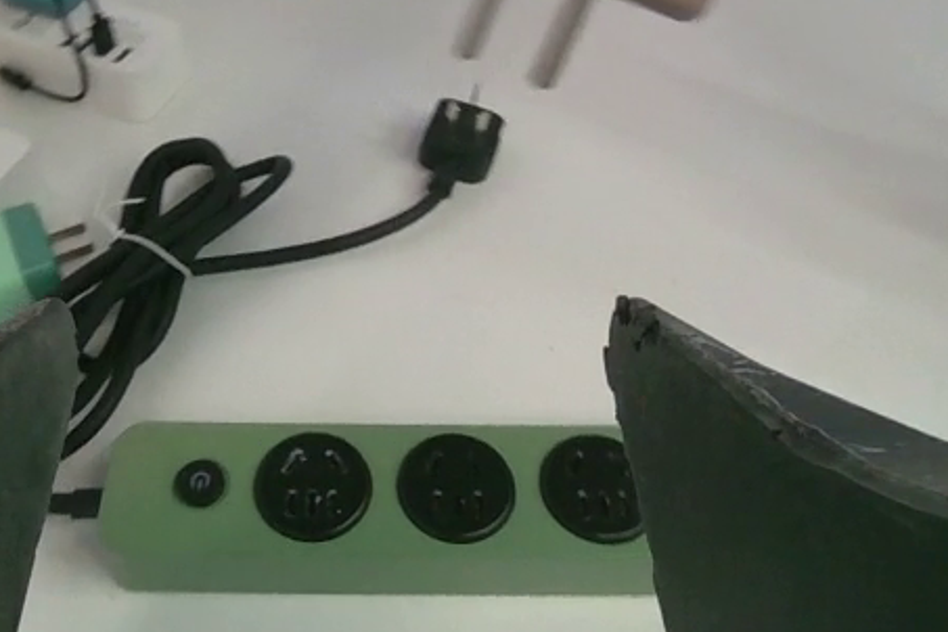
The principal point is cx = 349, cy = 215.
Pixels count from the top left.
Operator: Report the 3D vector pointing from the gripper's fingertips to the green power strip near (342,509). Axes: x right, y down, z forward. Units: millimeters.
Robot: (-1, 73, 126)
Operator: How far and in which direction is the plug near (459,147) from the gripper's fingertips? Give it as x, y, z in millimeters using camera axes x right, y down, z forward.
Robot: (51, -48, 257)
